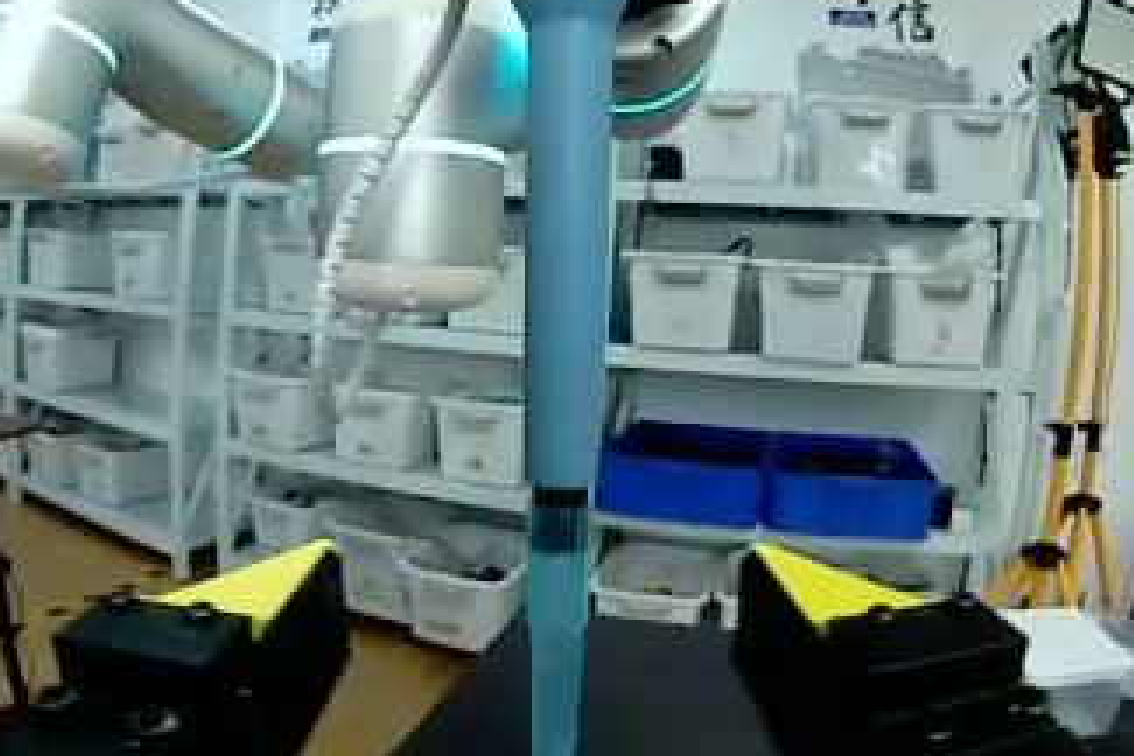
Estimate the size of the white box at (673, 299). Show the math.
Physical size ≈ 25.4 cm
Opposite edges: (632, 297), (737, 304)
Size in the image = √((737 - 632)² + (304 - 297)²) = 105 px
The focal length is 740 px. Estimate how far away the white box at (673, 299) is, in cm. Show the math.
Distance = focal length × physical size / size in the image = 740 × 25.4 / 105 = 179.0 cm
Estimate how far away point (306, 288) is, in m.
2.19
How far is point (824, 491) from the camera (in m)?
1.62
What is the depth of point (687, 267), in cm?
173.1
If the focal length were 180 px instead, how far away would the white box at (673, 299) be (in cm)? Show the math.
Distance = focal length × physical size / size in the image = 180 × 25.4 / 105 = 43.5 cm
